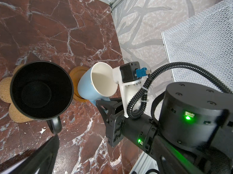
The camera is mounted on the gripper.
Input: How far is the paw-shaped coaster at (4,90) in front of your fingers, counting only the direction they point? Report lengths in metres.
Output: Counting only the direction the gripper points, the paw-shaped coaster at (4,90) is ahead of the jaw tips by 0.116 metres.
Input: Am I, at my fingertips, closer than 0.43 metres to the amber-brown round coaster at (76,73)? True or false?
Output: true
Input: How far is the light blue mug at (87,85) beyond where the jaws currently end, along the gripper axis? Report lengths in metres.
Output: Only counting the approach direction, the light blue mug at (87,85) is forward of the fingertip plane by 0.154 metres.
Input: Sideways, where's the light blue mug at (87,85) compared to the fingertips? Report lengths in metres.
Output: The side-to-side move that centers the gripper on the light blue mug at (87,85) is 0.042 metres to the left.
